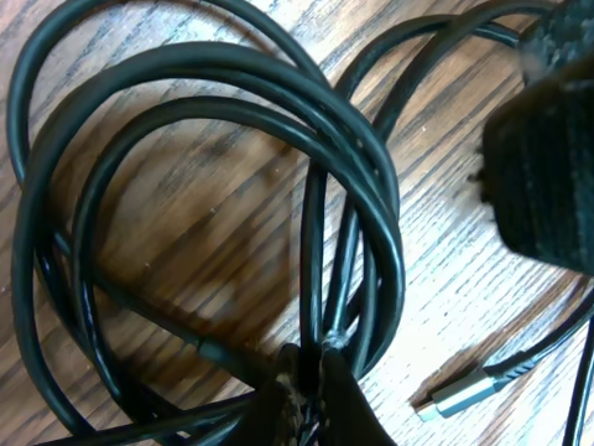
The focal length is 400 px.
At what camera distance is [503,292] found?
138mm

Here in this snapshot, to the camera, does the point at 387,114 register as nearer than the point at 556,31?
No

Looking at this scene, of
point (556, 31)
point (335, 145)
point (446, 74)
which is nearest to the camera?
point (556, 31)

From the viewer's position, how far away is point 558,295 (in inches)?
5.61

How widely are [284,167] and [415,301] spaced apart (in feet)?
0.204

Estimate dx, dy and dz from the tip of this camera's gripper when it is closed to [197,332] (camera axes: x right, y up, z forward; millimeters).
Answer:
(-33, 2, 25)

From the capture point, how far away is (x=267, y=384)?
72 millimetres

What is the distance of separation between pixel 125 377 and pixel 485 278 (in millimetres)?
118

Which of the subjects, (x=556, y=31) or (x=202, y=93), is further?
(x=202, y=93)

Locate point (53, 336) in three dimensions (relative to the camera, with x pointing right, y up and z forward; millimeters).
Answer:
(-67, -31, 114)

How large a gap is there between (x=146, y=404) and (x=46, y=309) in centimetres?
3.8

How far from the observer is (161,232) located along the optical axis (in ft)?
0.373

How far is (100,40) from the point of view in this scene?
4.02 inches

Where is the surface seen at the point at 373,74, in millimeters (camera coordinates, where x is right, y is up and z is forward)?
(22, 43, 115)

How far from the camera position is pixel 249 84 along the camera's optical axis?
0.313 ft

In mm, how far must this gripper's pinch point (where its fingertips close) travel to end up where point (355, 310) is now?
24

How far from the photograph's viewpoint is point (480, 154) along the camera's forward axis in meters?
0.126

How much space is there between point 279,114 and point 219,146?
0.93 inches

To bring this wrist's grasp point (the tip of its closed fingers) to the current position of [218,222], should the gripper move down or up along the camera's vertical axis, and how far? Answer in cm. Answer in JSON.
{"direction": "up", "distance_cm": 3.4}

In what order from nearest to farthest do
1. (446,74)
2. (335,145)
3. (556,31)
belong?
(556,31), (335,145), (446,74)

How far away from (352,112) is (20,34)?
0.082 meters

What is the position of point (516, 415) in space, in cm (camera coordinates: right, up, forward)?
(8.5, -7.5, 15.0)

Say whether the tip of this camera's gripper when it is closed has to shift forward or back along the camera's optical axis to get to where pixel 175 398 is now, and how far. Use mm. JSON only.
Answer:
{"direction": "forward", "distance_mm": 29}

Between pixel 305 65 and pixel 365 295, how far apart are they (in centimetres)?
6.3

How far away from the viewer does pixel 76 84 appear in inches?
4.06

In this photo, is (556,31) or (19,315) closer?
(556,31)

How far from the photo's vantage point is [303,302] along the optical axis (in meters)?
0.103
